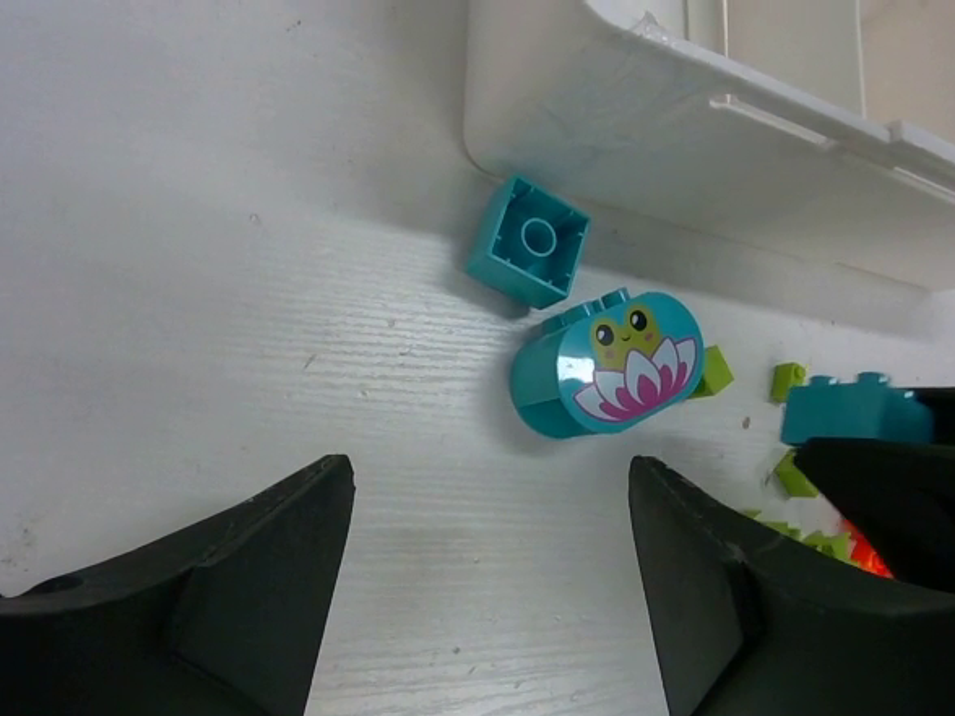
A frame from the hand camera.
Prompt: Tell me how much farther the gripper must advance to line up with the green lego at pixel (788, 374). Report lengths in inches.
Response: 3.9 in

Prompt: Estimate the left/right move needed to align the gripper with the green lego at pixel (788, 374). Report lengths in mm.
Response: Right 121 mm

